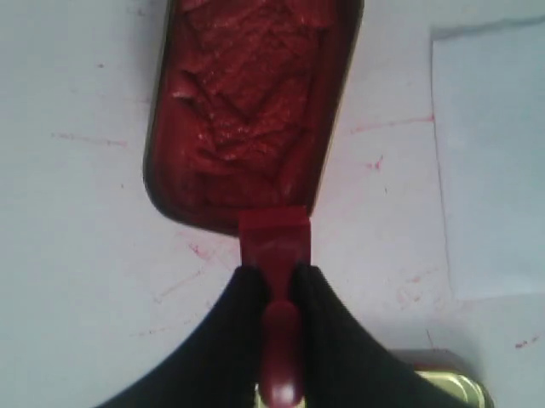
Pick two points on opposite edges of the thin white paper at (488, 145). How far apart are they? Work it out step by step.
Physical span ~ 13.5 cm
Endpoints: (488, 30), (488, 297)
Span in pixels = 297 - 30 = 267 px
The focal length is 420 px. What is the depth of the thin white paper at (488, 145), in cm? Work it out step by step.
Depth = focal length * physical span / span in pixels = 420 * 13.5 / 267 = 21.2 cm
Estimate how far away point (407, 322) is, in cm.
22.9
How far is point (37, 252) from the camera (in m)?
0.241
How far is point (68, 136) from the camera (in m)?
0.226
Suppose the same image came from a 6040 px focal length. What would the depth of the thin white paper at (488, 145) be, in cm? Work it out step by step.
Depth = focal length * physical span / span in pixels = 6040 * 13.5 / 267 = 305.4 cm
